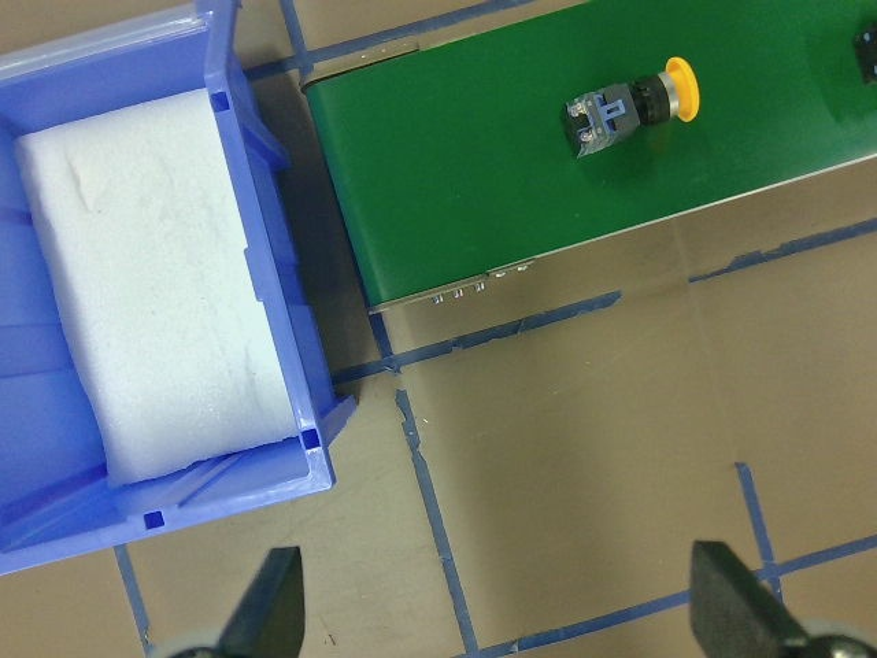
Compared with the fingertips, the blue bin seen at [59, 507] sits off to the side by 26.0 cm to the left.
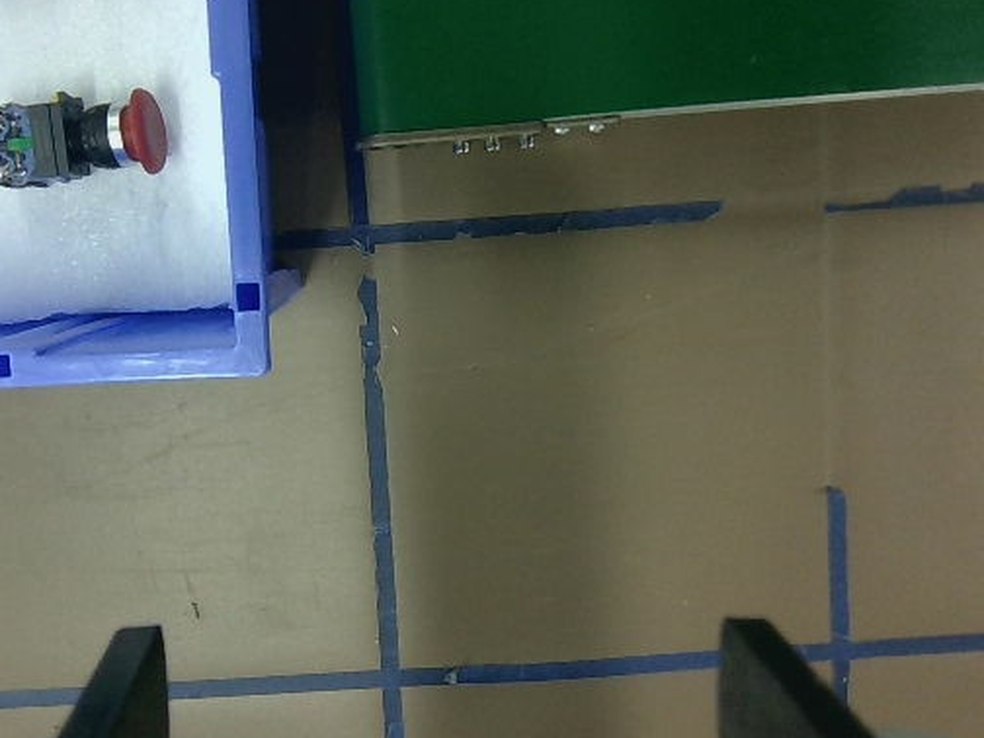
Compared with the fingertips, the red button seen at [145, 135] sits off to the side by 11.3 cm to the left.
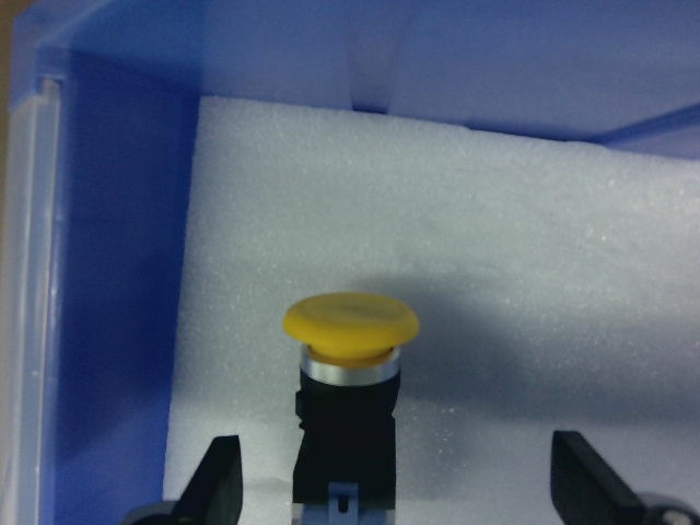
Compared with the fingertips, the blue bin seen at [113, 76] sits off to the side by 7.6 cm to the left.
